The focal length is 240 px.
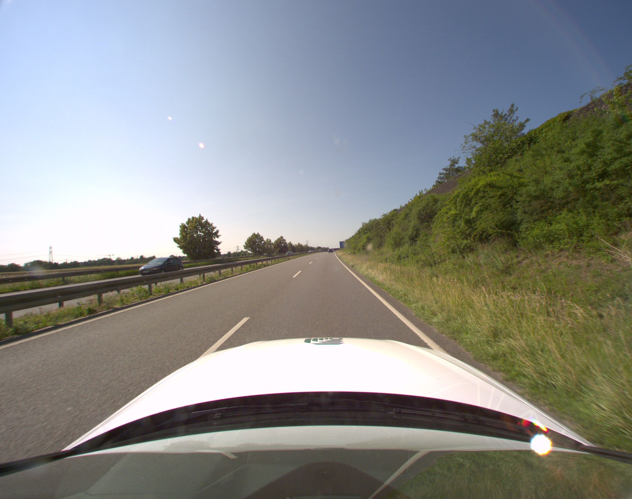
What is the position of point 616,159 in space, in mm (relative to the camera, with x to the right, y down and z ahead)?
(8075, -2374, 6443)

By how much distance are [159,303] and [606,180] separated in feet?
44.8

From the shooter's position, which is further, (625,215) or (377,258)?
(377,258)

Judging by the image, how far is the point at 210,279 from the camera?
1266 centimetres

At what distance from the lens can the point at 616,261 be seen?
571 cm

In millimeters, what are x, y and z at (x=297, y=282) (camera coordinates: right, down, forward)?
(-1110, 1596, 11194)

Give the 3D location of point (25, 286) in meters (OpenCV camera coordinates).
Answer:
(-17.12, 2.22, 13.71)

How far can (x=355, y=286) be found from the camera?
9.72 meters

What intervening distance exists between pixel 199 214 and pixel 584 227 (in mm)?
44111

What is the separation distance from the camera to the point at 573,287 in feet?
19.3

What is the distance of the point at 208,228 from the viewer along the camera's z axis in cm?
4122

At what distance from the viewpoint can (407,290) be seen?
287 inches

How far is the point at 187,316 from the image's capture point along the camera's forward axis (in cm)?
564

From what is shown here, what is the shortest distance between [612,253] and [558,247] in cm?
152

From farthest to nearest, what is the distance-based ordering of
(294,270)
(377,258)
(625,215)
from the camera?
(377,258), (294,270), (625,215)

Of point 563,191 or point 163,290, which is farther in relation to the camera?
point 163,290

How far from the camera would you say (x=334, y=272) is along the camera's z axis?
15.8 metres

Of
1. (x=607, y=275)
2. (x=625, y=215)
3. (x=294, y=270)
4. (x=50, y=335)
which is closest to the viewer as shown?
(x=50, y=335)

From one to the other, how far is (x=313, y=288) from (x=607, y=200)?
358 inches

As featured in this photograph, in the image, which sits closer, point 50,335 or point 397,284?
point 50,335

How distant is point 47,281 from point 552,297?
82.3ft

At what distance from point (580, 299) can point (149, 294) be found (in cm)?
1269

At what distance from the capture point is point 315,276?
44.8 feet
